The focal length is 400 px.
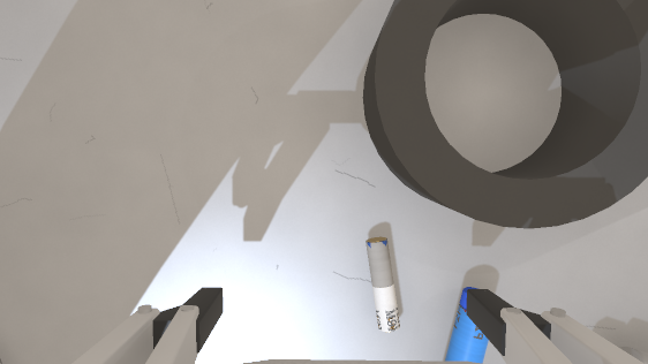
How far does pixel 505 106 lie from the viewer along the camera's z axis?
0.633 ft

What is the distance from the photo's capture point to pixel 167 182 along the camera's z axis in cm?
19.7

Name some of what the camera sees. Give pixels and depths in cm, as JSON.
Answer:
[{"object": "battery", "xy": [383, 283], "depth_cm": 18.8}]

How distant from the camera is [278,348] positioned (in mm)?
202

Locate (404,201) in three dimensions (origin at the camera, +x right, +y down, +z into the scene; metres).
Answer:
(0.039, 0.009, 0.196)

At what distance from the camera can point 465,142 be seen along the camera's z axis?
194 mm

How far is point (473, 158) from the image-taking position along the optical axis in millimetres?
195

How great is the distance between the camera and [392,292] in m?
0.19

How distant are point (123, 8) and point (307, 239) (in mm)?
145

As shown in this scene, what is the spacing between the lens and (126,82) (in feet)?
0.64

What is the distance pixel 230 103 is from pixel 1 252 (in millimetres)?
142

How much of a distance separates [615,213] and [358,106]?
5.28 inches

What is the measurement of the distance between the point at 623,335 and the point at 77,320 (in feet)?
0.90

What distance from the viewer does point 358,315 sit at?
20.0cm

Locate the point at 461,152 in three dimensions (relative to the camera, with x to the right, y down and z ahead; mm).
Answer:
(67, -14, 194)
